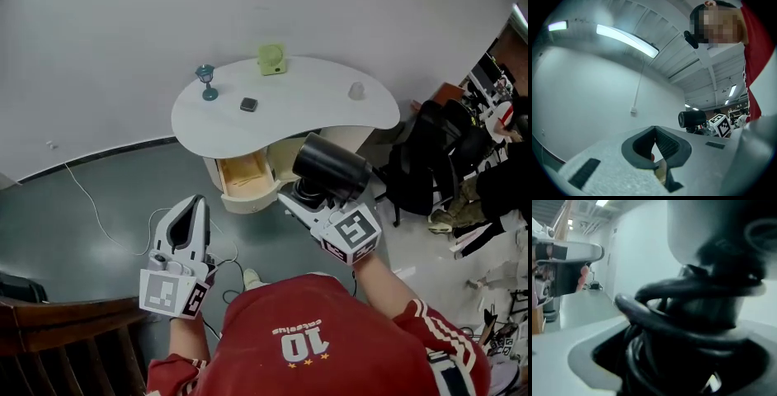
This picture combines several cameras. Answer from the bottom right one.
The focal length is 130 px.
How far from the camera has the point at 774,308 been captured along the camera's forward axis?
690 mm

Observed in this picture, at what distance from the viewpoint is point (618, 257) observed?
2690mm

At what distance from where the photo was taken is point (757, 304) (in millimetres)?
787

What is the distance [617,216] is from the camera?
289.7cm

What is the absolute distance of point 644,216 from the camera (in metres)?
1.891

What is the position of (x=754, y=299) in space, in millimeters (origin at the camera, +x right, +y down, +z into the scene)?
(694, 59, 798)

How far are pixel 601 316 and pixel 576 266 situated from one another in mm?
2262

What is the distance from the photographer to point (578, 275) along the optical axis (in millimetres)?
236

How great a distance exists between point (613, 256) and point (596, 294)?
102.1 cm

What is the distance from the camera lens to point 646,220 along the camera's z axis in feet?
5.971

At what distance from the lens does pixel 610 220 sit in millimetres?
3336

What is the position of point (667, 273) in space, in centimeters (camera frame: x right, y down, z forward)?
(14.9, -27.7, 151.5)

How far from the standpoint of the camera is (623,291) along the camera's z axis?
8.122 ft

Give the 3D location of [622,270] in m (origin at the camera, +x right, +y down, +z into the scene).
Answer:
(-0.629, -0.494, 2.518)
